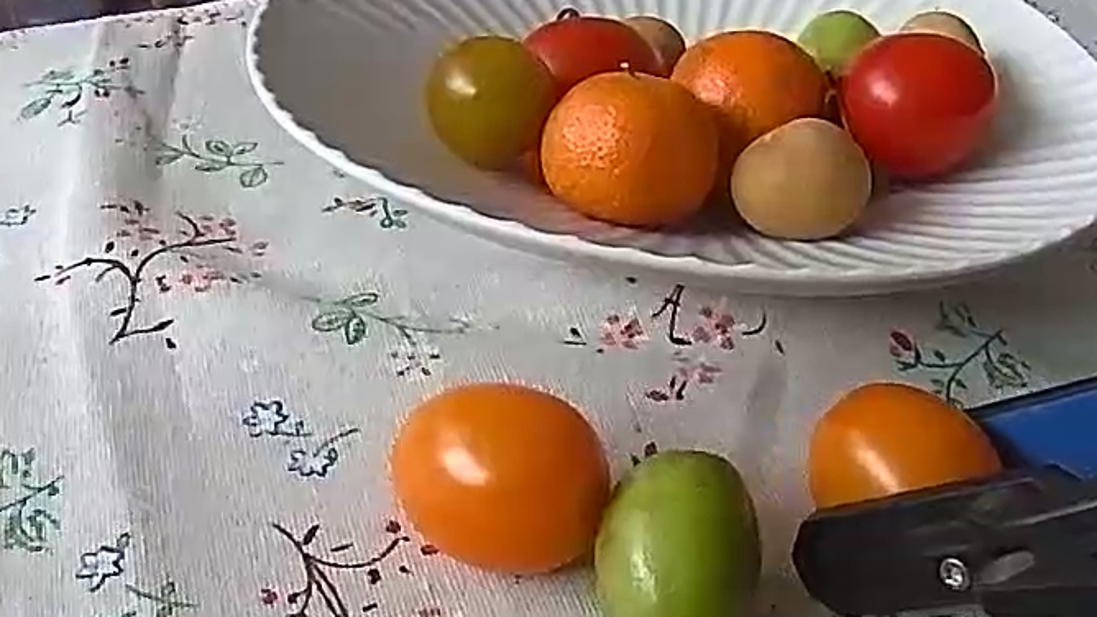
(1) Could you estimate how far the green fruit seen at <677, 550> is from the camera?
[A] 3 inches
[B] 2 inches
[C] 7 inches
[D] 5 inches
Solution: C
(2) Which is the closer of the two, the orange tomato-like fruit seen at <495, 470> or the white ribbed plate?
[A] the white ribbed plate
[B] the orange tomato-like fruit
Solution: B
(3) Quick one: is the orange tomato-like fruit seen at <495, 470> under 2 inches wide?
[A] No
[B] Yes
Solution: B
